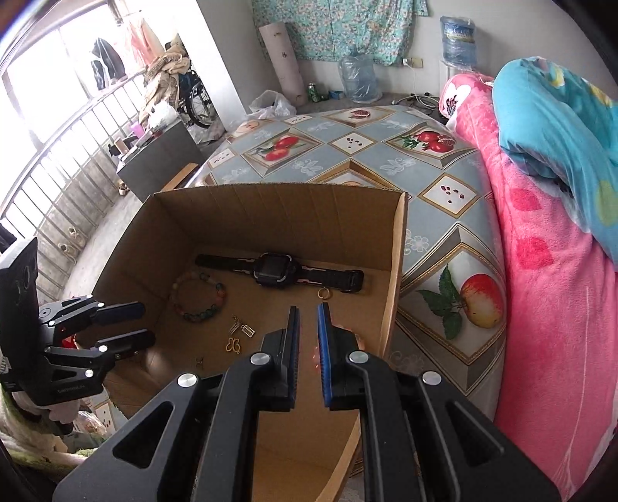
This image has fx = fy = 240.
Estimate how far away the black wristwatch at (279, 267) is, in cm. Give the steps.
Actual span ≈ 3.9 cm
Edge pixels: (278, 287), (280, 253)
Span in the image = √((280 − 278)² + (287 − 253)²) = 34 px
Distance from the camera = focal length × actual span ÷ span in the image = 240 × 3.9 ÷ 34 = 27.5 cm
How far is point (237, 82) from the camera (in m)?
1.343
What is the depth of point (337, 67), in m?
1.482
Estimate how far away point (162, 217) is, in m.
0.277
